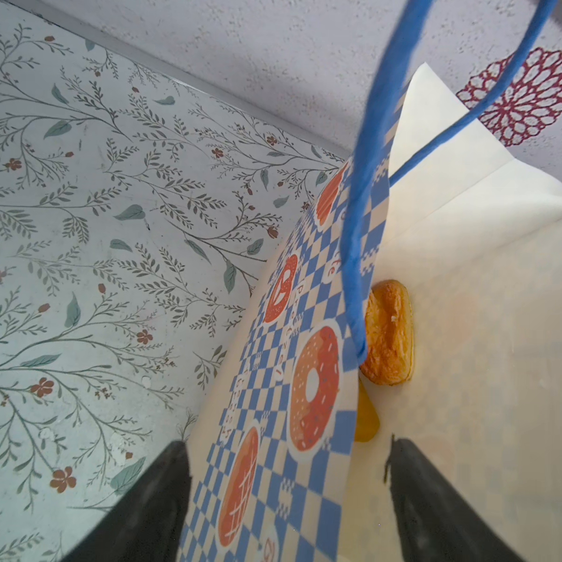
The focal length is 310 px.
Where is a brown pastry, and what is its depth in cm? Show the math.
Pixel: (387, 367)
Endpoints: (385, 383), (395, 280)
Span in the image = sqrt((395 - 385)^2 + (383 - 280)^2) = 103 px
Real span ≈ 10.0 cm
Depth = focal length * real span / span in the image = 310 * 10.0 / 103 = 30.1 cm
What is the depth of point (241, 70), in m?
0.470
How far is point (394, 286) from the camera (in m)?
0.336
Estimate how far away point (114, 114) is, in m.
0.390
